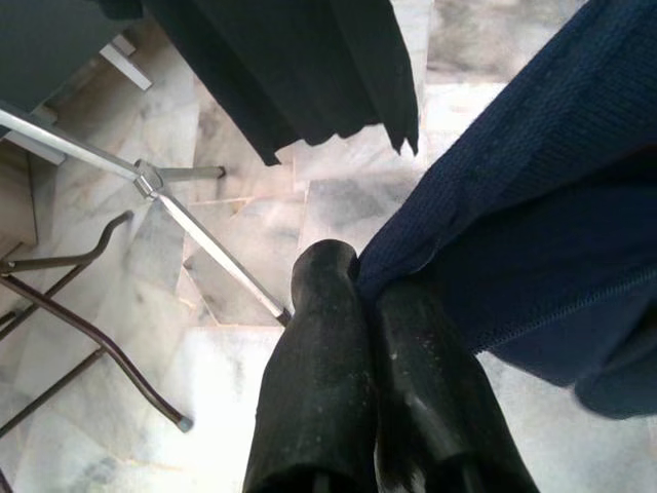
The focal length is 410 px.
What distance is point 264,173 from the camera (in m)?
0.951

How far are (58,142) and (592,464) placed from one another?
835mm

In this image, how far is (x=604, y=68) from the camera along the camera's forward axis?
0.202ft

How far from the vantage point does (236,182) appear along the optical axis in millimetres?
977

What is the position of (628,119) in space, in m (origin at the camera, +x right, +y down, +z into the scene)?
(0.049, -0.021, 0.066)

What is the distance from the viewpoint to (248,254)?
0.894 metres

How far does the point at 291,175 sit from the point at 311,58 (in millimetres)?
417

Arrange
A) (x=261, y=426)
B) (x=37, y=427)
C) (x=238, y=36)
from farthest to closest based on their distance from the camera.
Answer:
(x=37, y=427), (x=238, y=36), (x=261, y=426)

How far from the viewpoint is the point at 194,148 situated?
108.6 cm

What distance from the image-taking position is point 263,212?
2.995 ft

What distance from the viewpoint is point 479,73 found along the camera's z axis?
826 millimetres

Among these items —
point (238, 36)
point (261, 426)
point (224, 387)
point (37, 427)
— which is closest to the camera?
point (261, 426)

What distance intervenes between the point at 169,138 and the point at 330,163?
1.757 ft

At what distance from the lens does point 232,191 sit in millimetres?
974

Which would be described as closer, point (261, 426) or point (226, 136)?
point (261, 426)

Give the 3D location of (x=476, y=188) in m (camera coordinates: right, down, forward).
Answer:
(0.024, -0.010, 0.067)

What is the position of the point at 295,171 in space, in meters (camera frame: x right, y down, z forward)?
(-0.074, -0.176, 0.916)

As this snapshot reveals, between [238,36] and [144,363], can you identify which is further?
[144,363]

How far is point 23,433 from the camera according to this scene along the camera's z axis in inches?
39.42

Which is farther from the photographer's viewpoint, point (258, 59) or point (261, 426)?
point (258, 59)

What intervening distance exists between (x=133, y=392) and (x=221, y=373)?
0.235 meters

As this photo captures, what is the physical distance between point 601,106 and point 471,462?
0.059 m

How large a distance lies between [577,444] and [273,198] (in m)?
0.699
